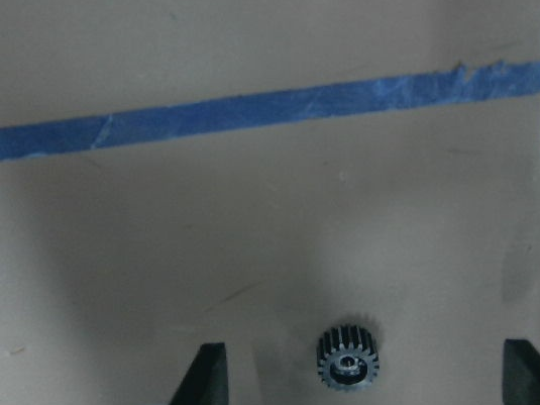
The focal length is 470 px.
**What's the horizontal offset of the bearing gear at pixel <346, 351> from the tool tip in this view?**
Looks like 5 millimeters left.

